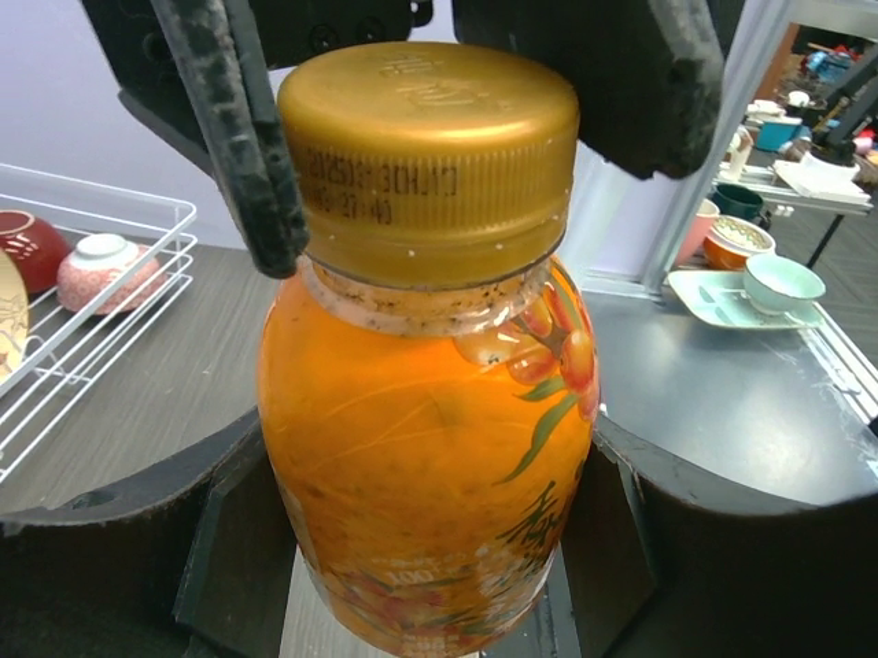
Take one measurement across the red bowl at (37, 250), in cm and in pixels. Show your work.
Real size ≈ 9.6 cm
Opposite edges: (13, 210), (55, 281)
Size in pixels = √((55 - 13)² + (281 - 210)²) = 82 px
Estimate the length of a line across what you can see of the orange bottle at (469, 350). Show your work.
Real size ≈ 5.6 cm
Opposite edges: (261, 350), (593, 350)
Size in pixels = 593 - 261 = 332 px
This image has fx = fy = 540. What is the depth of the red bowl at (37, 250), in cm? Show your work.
Distance = focal length · real size / size in pixels = 540 · 9.6 / 82 = 63.2 cm
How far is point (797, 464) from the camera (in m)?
0.597
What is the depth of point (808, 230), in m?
2.649
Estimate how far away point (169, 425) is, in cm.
52.2
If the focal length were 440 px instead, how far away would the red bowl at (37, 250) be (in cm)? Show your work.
Distance = focal length · real size / size in pixels = 440 · 9.6 / 82 = 51.5 cm
